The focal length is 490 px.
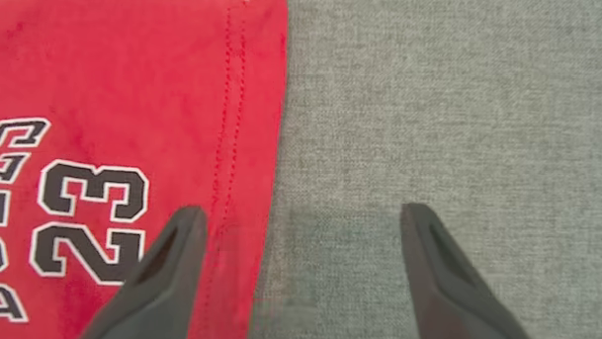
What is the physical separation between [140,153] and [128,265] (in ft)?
0.113

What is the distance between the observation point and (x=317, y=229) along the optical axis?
15.6 cm

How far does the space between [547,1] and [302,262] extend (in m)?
0.118

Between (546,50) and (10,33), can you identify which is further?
(546,50)

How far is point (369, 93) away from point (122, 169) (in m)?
0.081

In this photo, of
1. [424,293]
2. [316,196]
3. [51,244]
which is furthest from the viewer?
[316,196]

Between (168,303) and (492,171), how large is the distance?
0.380 ft

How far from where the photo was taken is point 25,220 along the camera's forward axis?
134 millimetres

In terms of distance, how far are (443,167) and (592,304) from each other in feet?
0.213

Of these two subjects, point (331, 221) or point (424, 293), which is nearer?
point (424, 293)

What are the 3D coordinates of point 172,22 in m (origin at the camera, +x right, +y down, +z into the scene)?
(-0.039, -0.045, 0.147)

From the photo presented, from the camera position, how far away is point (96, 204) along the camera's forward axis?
0.471 feet

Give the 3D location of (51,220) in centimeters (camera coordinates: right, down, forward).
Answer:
(-7.2, 1.5, 13.7)

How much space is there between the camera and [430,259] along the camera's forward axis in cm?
9.0

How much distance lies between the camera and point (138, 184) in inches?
5.76

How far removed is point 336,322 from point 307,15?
10.0cm

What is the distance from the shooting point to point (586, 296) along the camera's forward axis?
0.158 metres

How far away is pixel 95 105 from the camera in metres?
0.146

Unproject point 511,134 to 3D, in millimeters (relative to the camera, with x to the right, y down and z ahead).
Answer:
(68, -11, 160)

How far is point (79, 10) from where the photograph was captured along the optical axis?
144 mm

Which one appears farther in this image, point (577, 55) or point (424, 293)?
point (577, 55)

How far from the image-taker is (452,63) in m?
0.162

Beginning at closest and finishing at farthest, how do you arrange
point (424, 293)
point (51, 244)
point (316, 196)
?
point (424, 293) → point (51, 244) → point (316, 196)
